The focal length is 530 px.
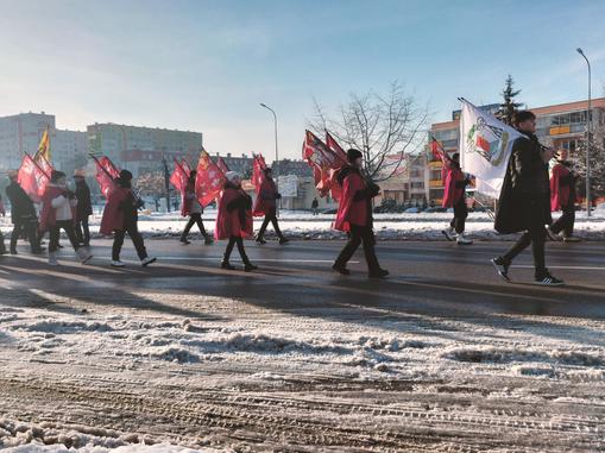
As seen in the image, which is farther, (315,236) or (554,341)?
(315,236)

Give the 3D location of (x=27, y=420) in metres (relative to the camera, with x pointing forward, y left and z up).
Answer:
(2.72, 1.37, -0.97)

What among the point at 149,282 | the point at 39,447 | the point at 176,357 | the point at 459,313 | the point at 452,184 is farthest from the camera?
the point at 452,184

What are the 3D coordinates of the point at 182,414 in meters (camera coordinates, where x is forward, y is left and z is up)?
(2.74, 0.61, -0.96)

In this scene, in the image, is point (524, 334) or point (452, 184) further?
point (452, 184)

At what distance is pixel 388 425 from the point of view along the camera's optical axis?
8.40 ft

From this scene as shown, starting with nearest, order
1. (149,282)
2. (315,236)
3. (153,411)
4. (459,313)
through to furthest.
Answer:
(153,411)
(459,313)
(149,282)
(315,236)

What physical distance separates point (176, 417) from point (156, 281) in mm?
4788

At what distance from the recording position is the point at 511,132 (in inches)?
258

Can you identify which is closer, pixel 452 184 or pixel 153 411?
pixel 153 411

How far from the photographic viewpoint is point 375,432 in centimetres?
249

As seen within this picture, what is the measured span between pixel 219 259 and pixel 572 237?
26.5ft

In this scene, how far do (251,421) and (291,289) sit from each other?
146 inches

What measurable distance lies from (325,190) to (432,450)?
1054cm

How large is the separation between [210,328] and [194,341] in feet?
1.37

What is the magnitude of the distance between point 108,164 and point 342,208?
10.0 meters

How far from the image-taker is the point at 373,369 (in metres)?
3.29

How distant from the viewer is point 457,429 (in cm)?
249

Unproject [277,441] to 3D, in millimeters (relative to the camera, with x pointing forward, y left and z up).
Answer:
(2437, 112, -979)

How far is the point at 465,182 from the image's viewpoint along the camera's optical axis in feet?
39.2

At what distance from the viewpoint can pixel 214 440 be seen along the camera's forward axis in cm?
245

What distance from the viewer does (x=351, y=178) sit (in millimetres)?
7019

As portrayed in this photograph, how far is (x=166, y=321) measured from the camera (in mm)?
4653
